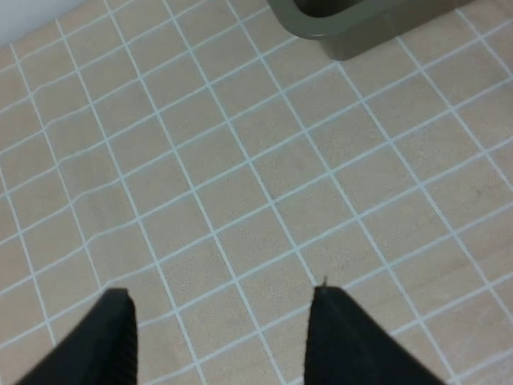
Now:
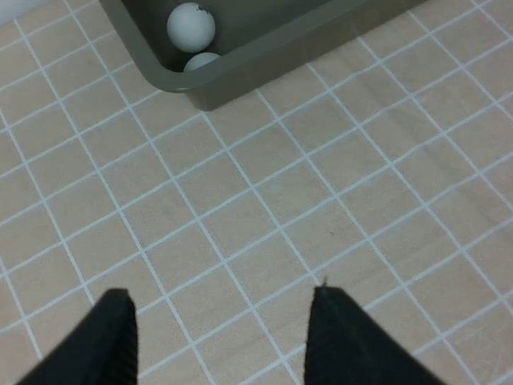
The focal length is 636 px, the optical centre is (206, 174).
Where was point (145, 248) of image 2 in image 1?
[274, 200]
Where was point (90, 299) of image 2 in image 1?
[219, 248]
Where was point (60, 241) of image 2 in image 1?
[190, 190]
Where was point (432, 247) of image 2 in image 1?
out of view
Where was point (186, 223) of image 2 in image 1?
[318, 176]
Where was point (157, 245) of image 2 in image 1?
[287, 197]
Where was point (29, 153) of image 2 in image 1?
[160, 103]
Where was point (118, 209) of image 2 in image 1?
[247, 160]
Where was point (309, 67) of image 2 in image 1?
[458, 13]
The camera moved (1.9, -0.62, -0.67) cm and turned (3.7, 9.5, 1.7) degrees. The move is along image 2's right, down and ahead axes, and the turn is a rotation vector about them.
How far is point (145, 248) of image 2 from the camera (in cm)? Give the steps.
Same point in image 1: (274, 200)
Lens distortion: small
Corrected for the turn = (274, 200) rotated by (-3.7, -9.5, -1.7) degrees = (170, 241)
Parallax in x = 170 − 145 = 25 px
Pixels from centre = 170 − 206 = -36 px
Depth = (focal length × move right − pixels from centre × move ahead) ÷ parallax = (636 × 1.9 − (-36) × (-0.67)) ÷ 25 = (1208.4 − 24.12) ÷ 25 = 1184.28 ÷ 25 = 47.4 cm
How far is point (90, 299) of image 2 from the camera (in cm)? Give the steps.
Same point in image 1: (219, 248)
Lens distortion: small
Corrected for the turn = (219, 248) rotated by (-3.7, -9.5, -1.7) degrees = (115, 292)
Parallax in x = 115 − 90 = 25 px
Pixels from centre = 115 − 206 = -91 px
Depth = (focal length × move right − pixels from centre × move ahead) ÷ parallax = (636 × 1.9 − (-91) × (-0.67)) ÷ 25 = (1208.4 − 60.97) ÷ 25 = 1147.43 ÷ 25 = 45.9 cm
